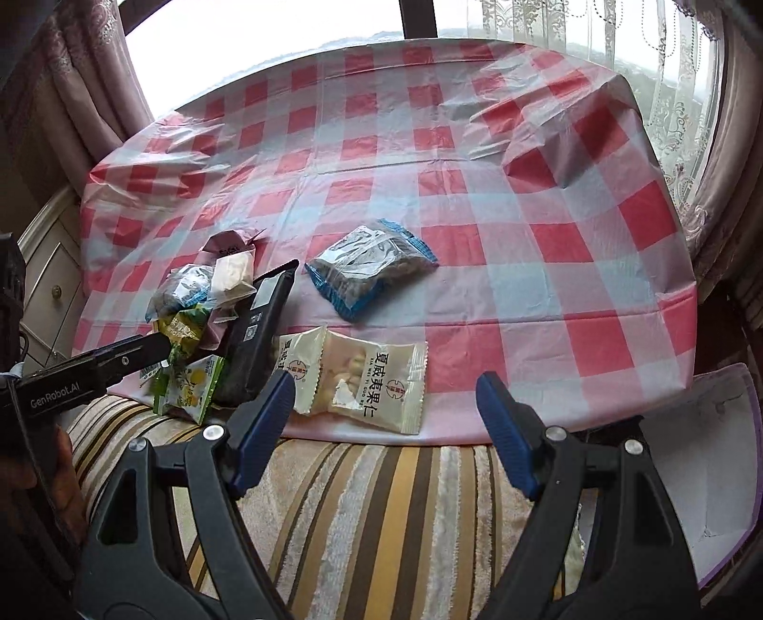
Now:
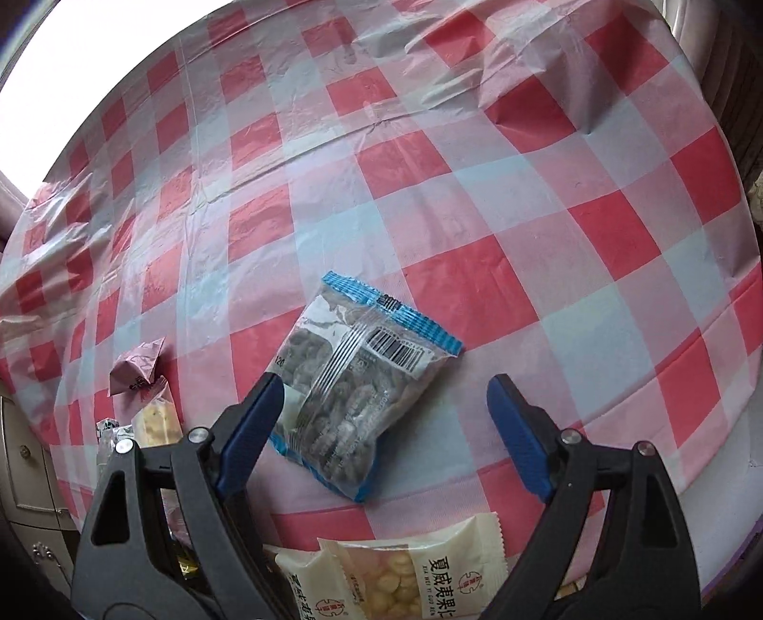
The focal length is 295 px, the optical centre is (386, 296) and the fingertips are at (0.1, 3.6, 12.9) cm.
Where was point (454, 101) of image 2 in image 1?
[487, 158]
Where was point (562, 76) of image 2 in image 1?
[555, 149]
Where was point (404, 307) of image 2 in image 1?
[414, 238]
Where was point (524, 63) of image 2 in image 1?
[534, 139]
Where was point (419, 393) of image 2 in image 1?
[408, 271]
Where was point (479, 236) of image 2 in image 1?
[467, 223]
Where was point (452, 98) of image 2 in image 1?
[487, 156]
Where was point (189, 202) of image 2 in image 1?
[303, 170]
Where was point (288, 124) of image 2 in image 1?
[383, 145]
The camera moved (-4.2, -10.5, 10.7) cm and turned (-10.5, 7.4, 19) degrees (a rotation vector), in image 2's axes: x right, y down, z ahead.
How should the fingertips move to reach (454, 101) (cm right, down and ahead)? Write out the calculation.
Match in image 1: (487, 158)
Lens distortion: significant, but it mostly cancels in the depth
With the camera's turn undone = (487, 158) rotated by (10.5, -7.4, -19) degrees = (392, 68)
Disparity in x = 392 − 454 = -62 px
Pixels from centre = 392 − 386 = 6 px
Depth = (focal length × move right − pixels from centre × move ahead) / disparity = (295 × (-4.2) − 6 × 10.7) / (-62) = (-1239 − 64.2) / (-62) = -1303.2 / (-62) = 21.0 cm
Right of the camera ≈ 5.9 cm
Down from the camera ≈ -17.0 cm
Offset = (right, down, depth) − fingertips = (5.9, -17.0, 21.0) − (0.1, 3.6, 12.9) = (5.8, -20.6, 8.1) cm
If I closed now, would that point be between the fingertips? no
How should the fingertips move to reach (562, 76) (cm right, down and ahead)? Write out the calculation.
Match in image 1: (555, 149)
Lens distortion: too large to triangulate
Depth by eye ≈ 14.1 cm
Right of the camera ≈ 13.1 cm
Down from the camera ≈ -16.4 cm
Offset = (right, down, depth) − fingertips = (13.1, -16.4, 14.1) − (0.1, 3.6, 12.9) = (13.0, -20.0, 1.2) cm
If I closed now, would that point be between the fingertips? no
